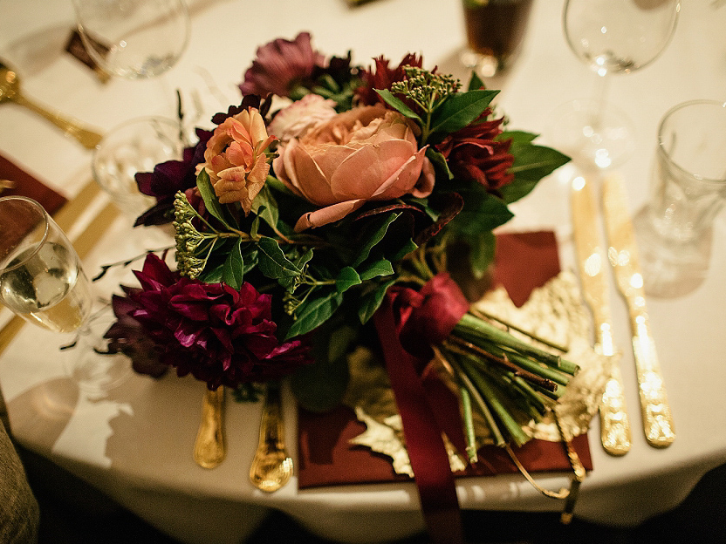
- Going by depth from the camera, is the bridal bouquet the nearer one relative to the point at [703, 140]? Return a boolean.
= True
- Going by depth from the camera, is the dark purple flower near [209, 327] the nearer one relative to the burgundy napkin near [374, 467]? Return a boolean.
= True
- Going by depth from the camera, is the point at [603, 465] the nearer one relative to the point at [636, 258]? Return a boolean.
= True
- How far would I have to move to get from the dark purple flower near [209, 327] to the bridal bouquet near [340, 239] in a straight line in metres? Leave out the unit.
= 0.10
